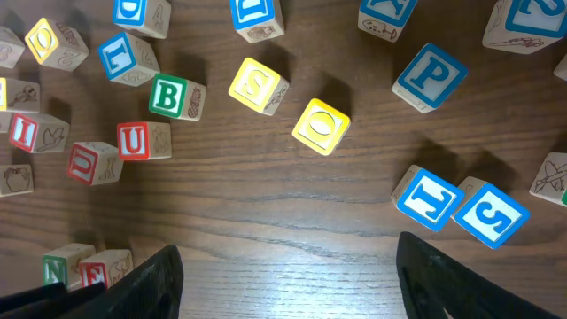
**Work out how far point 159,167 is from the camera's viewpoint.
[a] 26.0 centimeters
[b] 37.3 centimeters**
[a] 26.0 centimeters

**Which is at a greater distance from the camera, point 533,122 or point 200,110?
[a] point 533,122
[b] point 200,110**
[b] point 200,110

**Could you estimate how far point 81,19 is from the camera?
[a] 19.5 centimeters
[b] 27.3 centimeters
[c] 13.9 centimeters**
[b] 27.3 centimeters

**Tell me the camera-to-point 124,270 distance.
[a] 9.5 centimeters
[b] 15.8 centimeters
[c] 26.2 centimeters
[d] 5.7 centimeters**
[c] 26.2 centimeters

